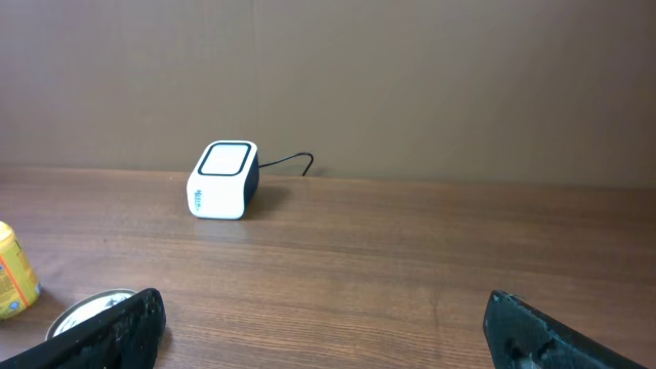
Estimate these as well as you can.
Input: Tell me: does a rightward step of the gripper take it toward the yellow can at <18, 282>? Format: JSON
Output: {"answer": false}
Input: To be horizontally centred in the wrist-camera photo, does the round tin at <100, 301> need to move right or left? Format: JSON
Output: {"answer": "right"}
